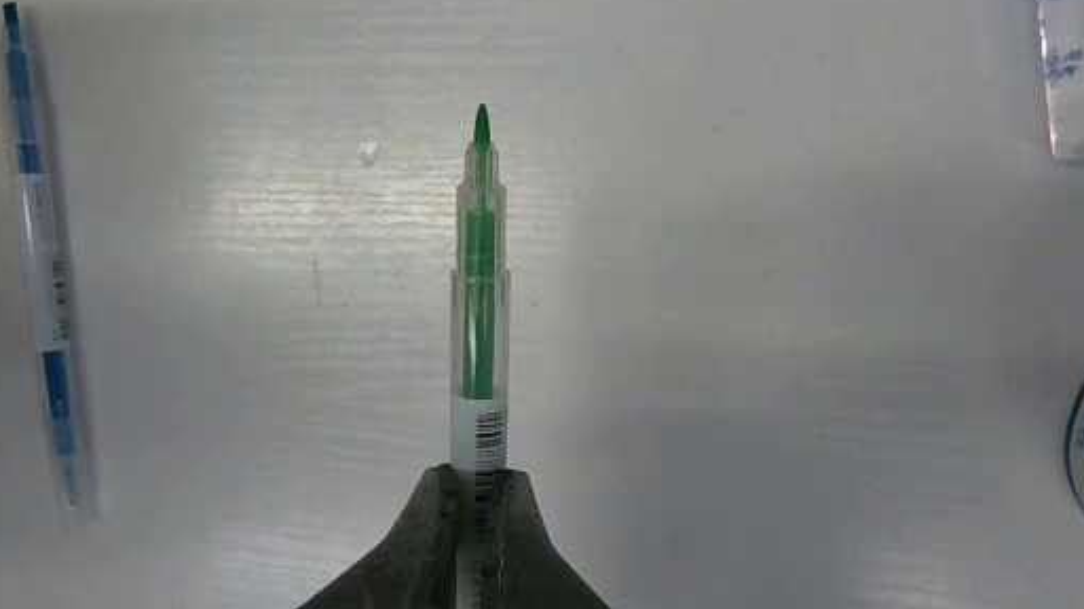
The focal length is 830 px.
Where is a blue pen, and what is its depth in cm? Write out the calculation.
Pixel: (43, 242)
Edge pixels: (17, 6), (75, 517)
Apparent span = √((75 - 17)² + (517 - 6)²) = 514 px
True span ≈ 14.3 cm
Depth = focal length · true span / apparent span = 830 · 14.3 / 514 = 23.1 cm
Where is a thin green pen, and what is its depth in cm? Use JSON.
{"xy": [480, 280], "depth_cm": 13.8}
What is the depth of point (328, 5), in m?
0.209
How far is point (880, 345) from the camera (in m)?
0.205
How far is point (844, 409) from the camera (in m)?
0.209
